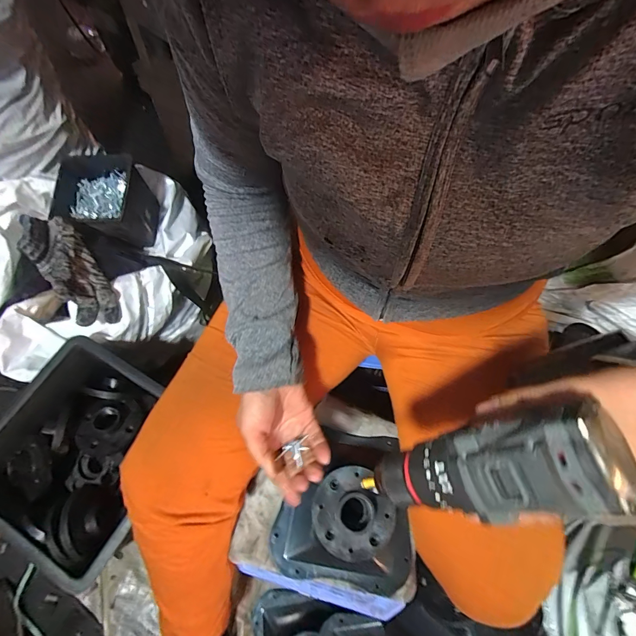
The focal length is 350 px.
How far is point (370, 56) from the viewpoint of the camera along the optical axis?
0.593ft

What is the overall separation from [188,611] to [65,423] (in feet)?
1.067

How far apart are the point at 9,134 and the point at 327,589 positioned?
0.970 meters

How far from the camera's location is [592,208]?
7.72 inches

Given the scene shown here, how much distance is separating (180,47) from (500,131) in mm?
196

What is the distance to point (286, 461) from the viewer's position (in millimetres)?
390

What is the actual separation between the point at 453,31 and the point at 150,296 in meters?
0.644

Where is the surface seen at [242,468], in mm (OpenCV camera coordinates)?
(-91, 181, 418)

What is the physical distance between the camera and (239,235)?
0.370 metres

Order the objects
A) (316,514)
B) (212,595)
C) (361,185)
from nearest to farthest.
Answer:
(361,185), (316,514), (212,595)

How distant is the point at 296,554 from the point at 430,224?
440 mm

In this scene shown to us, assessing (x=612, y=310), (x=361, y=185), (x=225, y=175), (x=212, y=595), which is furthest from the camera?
(x=612, y=310)

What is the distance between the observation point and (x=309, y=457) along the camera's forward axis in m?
0.387

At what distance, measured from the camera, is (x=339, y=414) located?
1.694 feet

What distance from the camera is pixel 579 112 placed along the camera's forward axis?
17.1cm

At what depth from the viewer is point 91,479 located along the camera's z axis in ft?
1.815

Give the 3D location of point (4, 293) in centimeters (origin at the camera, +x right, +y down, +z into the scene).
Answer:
(-55.1, -4.3, 60.8)

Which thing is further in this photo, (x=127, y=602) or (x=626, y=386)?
(x=127, y=602)

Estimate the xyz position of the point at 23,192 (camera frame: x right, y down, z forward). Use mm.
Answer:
(-498, -211, 586)

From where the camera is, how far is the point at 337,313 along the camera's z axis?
1.484 feet

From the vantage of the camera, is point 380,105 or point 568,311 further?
point 568,311

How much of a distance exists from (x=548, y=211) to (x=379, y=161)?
0.104m

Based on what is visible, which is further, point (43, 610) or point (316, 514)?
point (43, 610)
